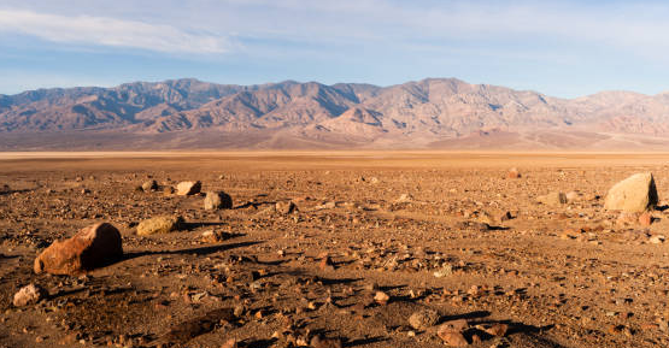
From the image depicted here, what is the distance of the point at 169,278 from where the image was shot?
6902 mm

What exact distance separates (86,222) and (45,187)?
13.1 m

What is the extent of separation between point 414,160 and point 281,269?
4819cm

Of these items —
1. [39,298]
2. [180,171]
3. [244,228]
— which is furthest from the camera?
[180,171]

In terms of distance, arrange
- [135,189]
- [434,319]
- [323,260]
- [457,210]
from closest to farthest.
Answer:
[434,319] < [323,260] < [457,210] < [135,189]

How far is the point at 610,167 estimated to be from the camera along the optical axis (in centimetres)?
3487

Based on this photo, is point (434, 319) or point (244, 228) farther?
point (244, 228)

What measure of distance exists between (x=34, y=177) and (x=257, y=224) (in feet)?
85.9

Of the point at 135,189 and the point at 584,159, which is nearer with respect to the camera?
the point at 135,189

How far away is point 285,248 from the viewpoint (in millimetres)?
8804

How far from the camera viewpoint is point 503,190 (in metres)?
18.5

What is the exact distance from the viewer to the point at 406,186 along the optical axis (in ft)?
71.2

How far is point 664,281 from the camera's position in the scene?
6.45m

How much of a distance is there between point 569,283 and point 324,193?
43.1ft

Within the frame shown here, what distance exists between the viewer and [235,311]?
5.45 meters

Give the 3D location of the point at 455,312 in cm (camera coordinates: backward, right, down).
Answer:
(-547, 153, 176)

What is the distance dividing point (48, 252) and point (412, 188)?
15.6 metres

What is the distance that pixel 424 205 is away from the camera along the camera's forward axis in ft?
47.3

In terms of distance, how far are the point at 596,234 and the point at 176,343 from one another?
29.5 feet

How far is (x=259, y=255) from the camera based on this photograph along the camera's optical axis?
8.36m

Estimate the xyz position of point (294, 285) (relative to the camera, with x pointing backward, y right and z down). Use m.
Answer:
(-6.45, -0.59, 1.66)

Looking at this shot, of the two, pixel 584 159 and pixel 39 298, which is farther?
pixel 584 159

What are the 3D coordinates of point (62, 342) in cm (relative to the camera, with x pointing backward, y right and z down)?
(-502, -308, 191)
